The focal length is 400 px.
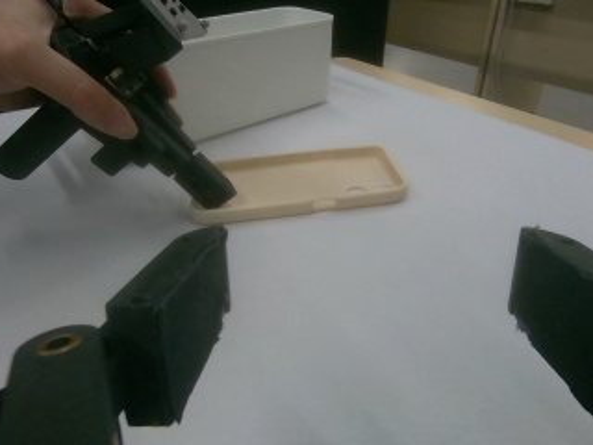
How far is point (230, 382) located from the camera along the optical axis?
0.201 meters

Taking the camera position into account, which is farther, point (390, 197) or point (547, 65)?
point (547, 65)

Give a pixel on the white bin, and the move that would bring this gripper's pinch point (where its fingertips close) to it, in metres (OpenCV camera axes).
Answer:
[258,69], offset (-0.057, -0.163, 0.304)

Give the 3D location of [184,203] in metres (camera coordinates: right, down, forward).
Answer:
(-0.089, -0.016, 0.333)

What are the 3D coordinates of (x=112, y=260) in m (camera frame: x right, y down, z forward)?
(-0.122, 0.025, 0.281)

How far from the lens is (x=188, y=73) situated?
0.376 meters

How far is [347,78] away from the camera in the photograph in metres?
0.569

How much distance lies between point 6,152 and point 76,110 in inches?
3.32

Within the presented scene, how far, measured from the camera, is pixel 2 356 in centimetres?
22.4

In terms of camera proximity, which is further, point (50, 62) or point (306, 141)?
point (306, 141)

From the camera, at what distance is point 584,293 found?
0.070 m

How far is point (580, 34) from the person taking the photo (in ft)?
4.321

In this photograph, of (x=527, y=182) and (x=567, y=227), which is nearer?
(x=567, y=227)

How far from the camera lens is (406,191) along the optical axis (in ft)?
1.057

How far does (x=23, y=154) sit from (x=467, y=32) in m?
1.790

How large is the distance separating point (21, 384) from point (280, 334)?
0.174 m

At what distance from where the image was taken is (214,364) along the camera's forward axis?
0.688 feet

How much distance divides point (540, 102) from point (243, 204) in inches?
81.19
